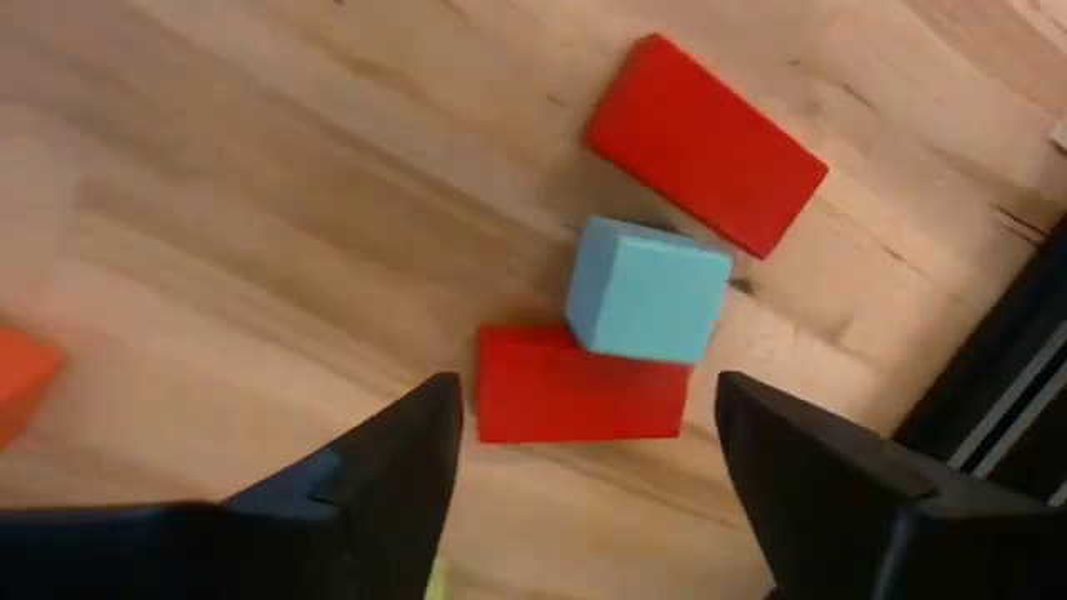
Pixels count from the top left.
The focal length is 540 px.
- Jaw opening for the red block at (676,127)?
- approx. 3.1 centimetres
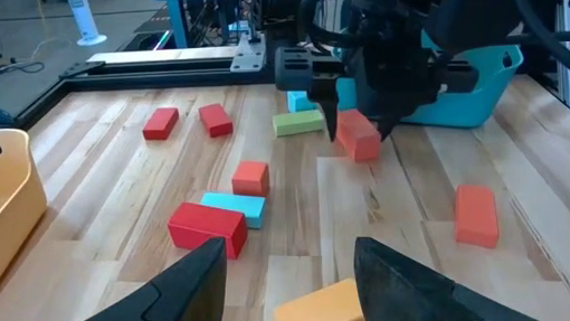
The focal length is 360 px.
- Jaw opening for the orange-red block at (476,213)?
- approx. 3.4 centimetres
